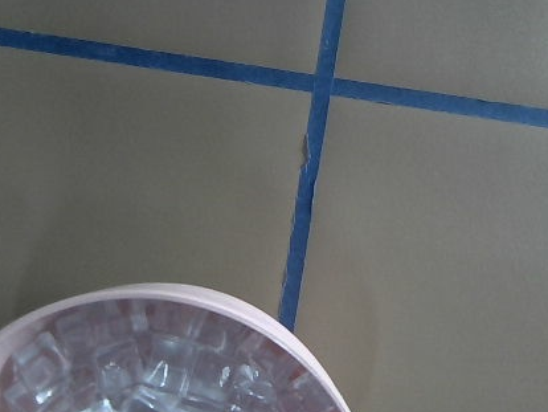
Looking through the camera, the spot at <290, 244> is about 35 centimeters away.
The distance between the lens and the spot at <411, 62> is 33 centimeters.
From the spot at <411, 62> to the spot at <32, 363> it is 25 centimeters.
In the real scene, the spot at <230, 349> and the spot at <245, 264> are separated by 6 centimeters, point to point.
Judging by eye, the spot at <245, 264> is 35 centimeters from the camera.
